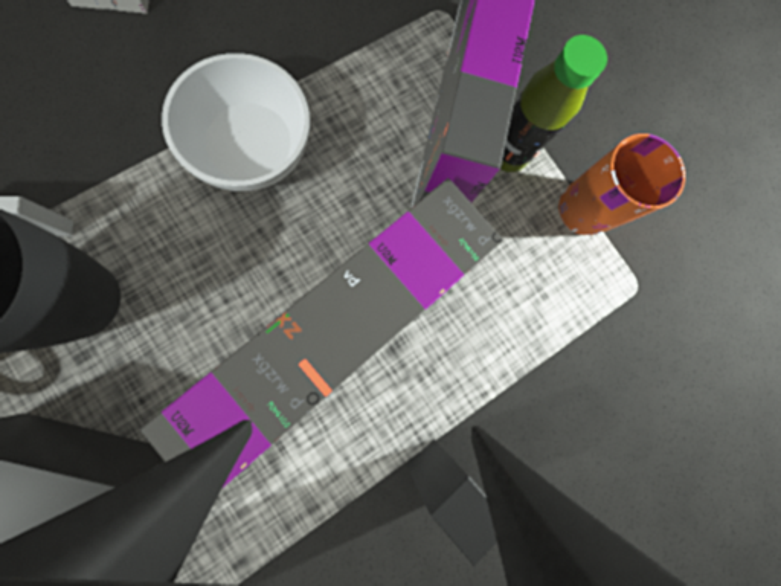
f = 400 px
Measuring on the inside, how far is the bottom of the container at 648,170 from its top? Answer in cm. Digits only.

7.9

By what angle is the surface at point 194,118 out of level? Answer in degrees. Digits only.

57

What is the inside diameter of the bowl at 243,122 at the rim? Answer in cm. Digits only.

10.7

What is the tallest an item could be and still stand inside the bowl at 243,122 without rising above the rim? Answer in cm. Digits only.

3.6

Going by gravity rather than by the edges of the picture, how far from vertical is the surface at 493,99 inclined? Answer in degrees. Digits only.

90

